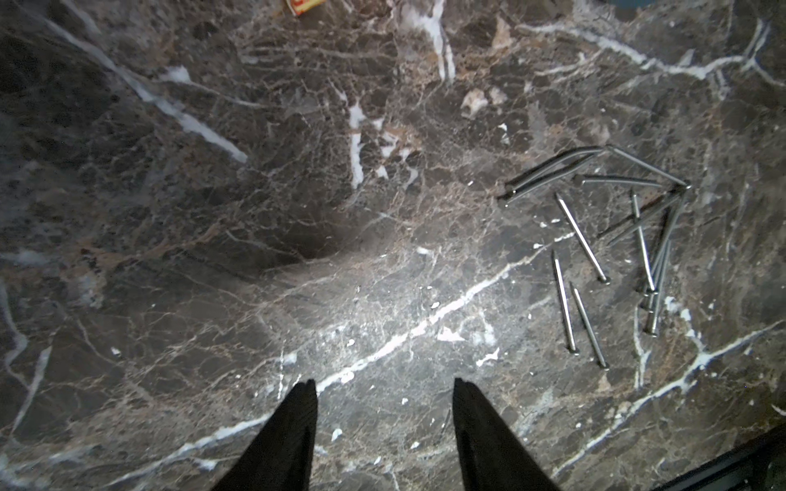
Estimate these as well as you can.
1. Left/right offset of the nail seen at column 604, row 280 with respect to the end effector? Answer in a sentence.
The TCP must translate sideways to align with the nail seen at column 604, row 280, by 15.1 centimeters to the right.
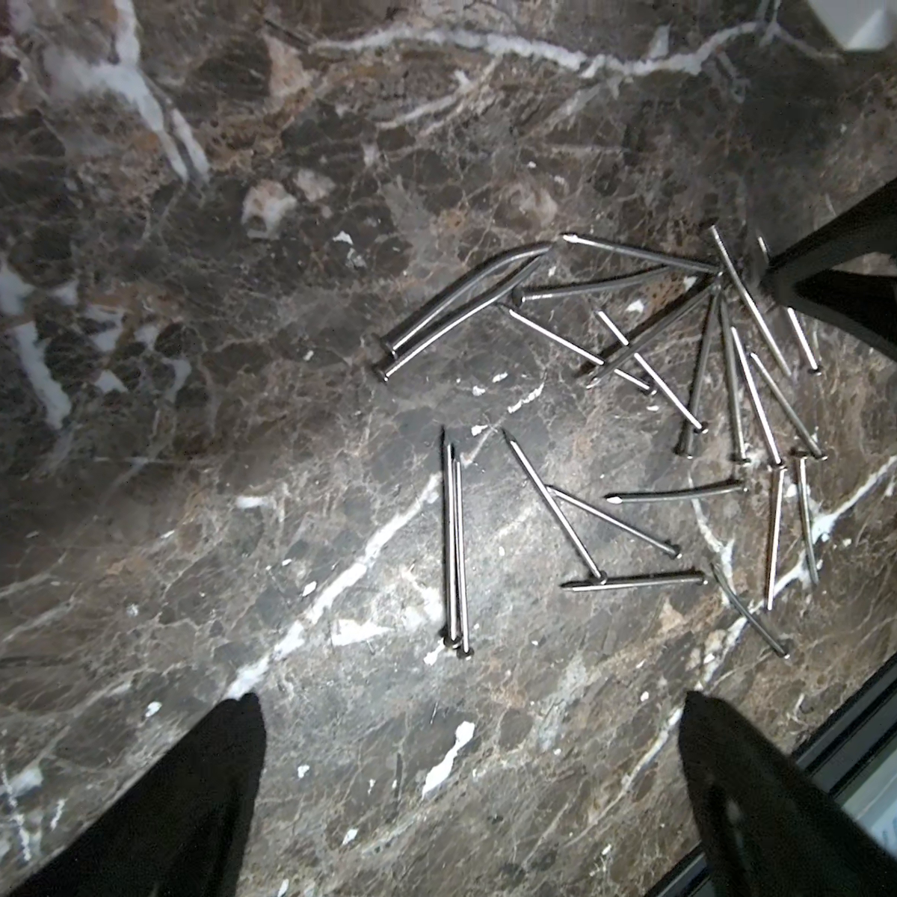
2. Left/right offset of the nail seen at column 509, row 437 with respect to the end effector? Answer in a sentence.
The TCP must translate sideways to align with the nail seen at column 509, row 437, by 1.3 centimeters to the right.
